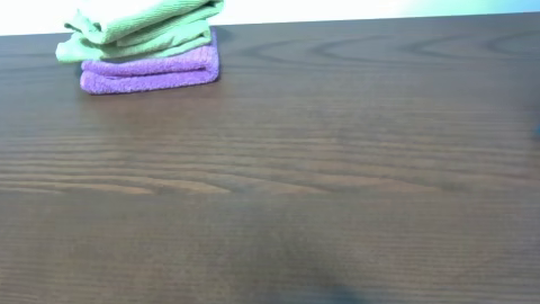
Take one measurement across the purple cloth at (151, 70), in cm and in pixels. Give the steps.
True size ≈ 15.4 cm
Edges: (81, 87), (217, 55)
Size in the image = √((217 - 81)² + (87 - 55)²) = 140 px
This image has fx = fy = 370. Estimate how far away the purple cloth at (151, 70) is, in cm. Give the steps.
Depth = focal length × true size / size in the image = 370 × 15.4 / 140 = 40.7 cm
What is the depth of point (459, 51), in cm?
43.1
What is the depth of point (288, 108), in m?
0.367
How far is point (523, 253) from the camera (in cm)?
23.0
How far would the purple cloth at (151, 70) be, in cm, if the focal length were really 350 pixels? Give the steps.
Depth = focal length × true size / size in the image = 350 × 15.4 / 140 = 38.5 cm
